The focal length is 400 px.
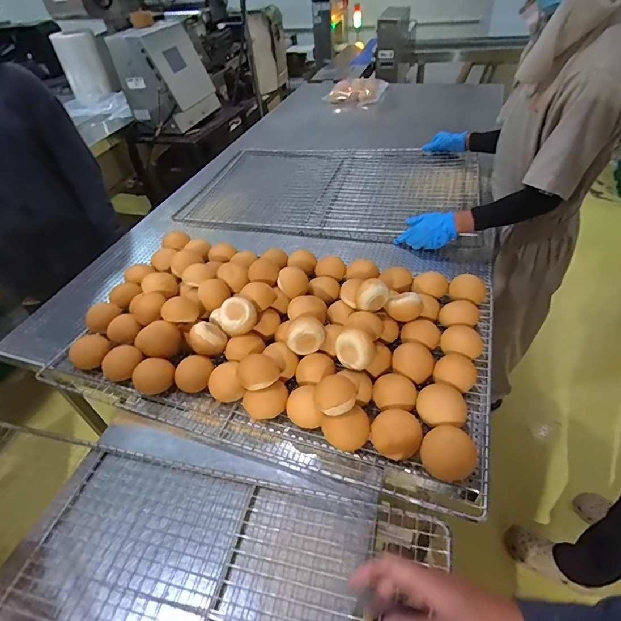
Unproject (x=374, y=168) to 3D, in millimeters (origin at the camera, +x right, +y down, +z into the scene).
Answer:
(225, -497, 1404)

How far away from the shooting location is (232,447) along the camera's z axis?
0.692 metres

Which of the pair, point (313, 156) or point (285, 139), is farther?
point (285, 139)

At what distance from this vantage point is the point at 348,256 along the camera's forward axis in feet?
3.634

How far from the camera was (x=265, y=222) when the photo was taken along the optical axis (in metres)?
1.227

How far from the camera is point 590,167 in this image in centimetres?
86.7

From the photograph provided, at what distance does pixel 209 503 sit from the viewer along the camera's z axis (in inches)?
24.86

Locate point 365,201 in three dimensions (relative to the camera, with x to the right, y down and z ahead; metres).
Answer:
(0.170, -0.337, 1.244)

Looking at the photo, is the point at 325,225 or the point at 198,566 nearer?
the point at 198,566

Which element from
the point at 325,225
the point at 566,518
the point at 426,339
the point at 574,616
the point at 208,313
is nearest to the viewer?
the point at 574,616

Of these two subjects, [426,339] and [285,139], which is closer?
[426,339]

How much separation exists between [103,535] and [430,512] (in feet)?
1.611

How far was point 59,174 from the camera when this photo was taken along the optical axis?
1.160m

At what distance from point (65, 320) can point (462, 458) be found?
37.74 inches

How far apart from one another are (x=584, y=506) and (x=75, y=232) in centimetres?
181.3

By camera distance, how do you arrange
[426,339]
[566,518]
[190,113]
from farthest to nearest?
[190,113] → [566,518] → [426,339]

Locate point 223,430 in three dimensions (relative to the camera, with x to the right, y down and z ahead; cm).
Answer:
(-15.5, 21.3, 71.3)

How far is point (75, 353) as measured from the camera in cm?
82.5

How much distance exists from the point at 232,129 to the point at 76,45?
905 millimetres

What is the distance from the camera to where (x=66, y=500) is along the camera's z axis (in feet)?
2.130

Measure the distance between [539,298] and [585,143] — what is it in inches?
20.54

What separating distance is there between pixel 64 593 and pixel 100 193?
109.9cm

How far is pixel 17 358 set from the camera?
0.908 m
